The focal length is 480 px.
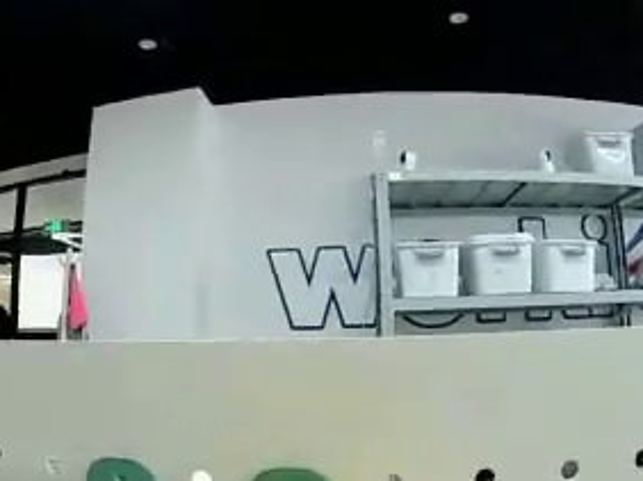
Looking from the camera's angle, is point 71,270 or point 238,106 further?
point 238,106

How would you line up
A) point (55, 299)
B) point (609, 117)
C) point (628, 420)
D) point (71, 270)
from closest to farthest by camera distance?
point (628, 420) → point (71, 270) → point (609, 117) → point (55, 299)

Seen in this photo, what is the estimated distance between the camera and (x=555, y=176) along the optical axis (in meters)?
2.124

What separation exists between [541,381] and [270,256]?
101.16 inches

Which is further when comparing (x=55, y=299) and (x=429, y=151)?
(x=55, y=299)

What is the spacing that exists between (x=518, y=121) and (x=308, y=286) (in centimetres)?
161.0

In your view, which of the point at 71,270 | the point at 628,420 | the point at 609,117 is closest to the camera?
the point at 628,420

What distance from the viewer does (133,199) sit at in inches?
103.56

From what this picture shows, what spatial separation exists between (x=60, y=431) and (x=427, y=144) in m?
2.766

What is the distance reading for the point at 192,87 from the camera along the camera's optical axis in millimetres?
2845

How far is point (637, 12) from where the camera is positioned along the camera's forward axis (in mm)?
2059

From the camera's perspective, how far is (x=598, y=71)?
2.581 meters

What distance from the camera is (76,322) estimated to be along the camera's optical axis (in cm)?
231.0

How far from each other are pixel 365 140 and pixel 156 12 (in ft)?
4.508

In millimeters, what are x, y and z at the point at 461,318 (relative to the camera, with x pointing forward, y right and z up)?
(2477, 752, -397)

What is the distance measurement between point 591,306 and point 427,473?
262.3 centimetres

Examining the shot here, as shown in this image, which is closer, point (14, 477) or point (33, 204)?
point (14, 477)

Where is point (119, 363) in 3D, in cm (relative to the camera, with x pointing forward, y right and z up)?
(12.3, -5.6, -3.4)

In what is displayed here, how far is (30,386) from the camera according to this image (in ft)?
0.407

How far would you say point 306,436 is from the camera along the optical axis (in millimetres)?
116

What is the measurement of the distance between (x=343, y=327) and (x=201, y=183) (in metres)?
1.127

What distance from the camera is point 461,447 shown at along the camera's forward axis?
0.370ft

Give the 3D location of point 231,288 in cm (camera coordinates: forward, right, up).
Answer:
(263.0, -49.6, -26.2)
